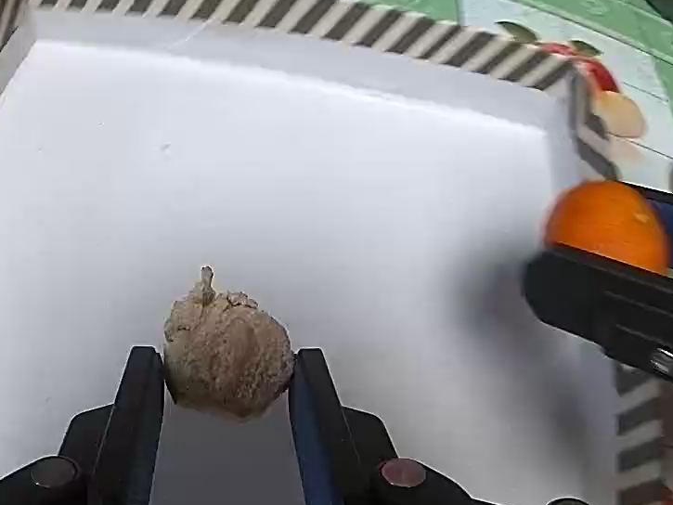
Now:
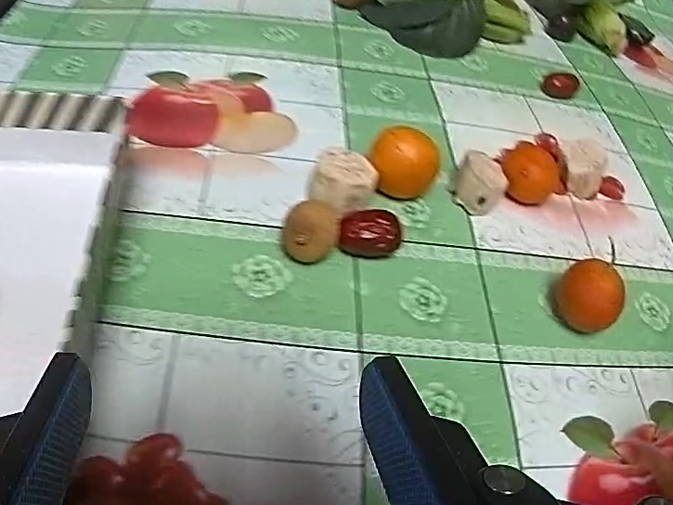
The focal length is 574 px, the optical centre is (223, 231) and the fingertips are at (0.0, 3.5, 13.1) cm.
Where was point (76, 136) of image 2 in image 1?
[509, 89]
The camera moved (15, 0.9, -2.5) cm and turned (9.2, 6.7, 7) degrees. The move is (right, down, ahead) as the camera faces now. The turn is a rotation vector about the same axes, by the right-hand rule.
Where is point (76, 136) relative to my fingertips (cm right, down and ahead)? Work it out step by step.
Same point in image 1: (509, 89)
Lens distortion: too large to triangulate
Estimated depth ≈ 25.5 cm
Right of the camera ≈ -6.7 cm
Down from the camera ≈ -4.4 cm
From the fingertips = (right, down, depth) - fingertips = (-6.7, -4.4, 25.5) - (0.0, 3.5, 13.1) = (-6.7, -7.9, 12.4) cm
Between the fingers? no
